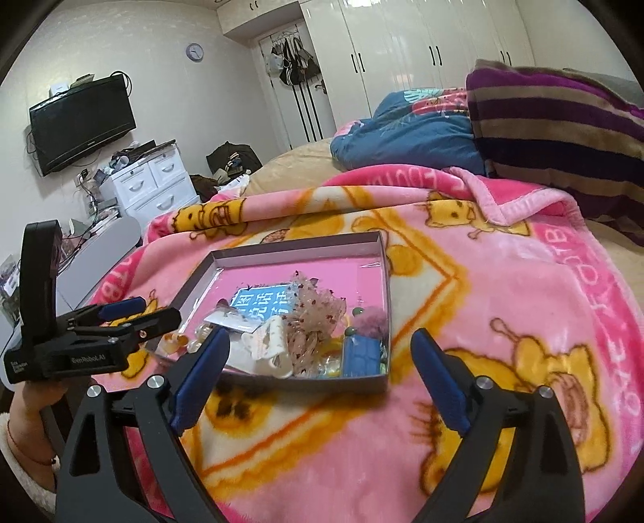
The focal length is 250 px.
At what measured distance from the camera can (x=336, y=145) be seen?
81.1 centimetres

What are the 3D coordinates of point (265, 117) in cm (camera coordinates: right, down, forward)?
(-74.0, -196.9, 279.6)

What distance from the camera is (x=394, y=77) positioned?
1.832 m

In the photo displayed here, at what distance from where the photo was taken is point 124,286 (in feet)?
1.405

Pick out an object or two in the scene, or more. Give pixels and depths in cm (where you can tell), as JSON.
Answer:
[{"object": "bow", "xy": [318, 318], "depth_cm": 22.6}, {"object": "blue printed label", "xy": [262, 306], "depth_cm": 32.7}, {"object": "pink bear-print blanket", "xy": [503, 282], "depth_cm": 25.0}, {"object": "striped purple blanket", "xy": [564, 121]}, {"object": "blue box", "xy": [360, 356], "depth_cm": 20.8}, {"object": "blue quilt", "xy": [403, 133], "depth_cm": 50.6}]

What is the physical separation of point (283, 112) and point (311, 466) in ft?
11.708

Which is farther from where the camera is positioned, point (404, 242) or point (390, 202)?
point (390, 202)

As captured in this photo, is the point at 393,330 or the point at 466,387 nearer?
the point at 466,387

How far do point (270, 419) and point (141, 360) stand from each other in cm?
24.2

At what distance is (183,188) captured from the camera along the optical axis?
1.423 metres

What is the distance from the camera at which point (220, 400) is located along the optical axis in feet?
0.729

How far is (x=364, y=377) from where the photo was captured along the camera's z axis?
18.1cm

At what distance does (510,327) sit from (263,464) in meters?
0.282

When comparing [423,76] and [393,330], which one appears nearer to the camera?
[393,330]

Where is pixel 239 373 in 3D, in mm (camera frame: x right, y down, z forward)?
(-76, 101, 207)

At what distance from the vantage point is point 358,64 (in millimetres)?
1828

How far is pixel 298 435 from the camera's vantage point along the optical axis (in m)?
0.181

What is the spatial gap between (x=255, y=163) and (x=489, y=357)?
7.682 ft
